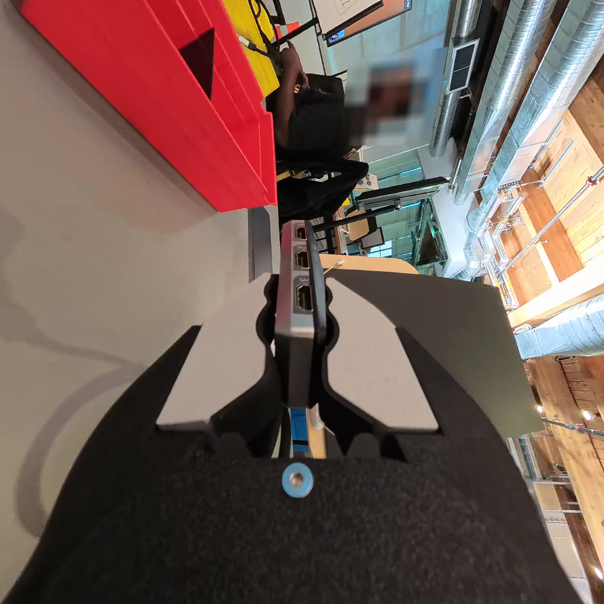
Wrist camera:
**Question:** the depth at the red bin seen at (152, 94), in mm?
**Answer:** 257

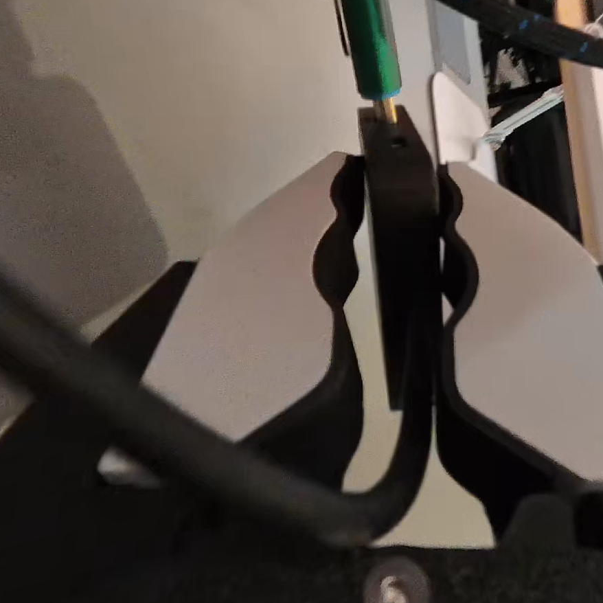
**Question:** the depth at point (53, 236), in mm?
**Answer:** 165

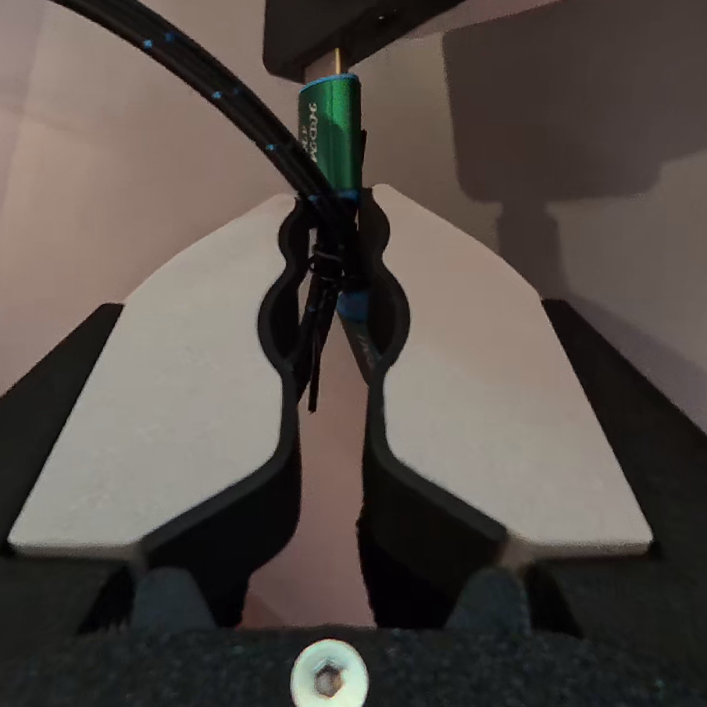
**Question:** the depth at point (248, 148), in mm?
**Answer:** 258

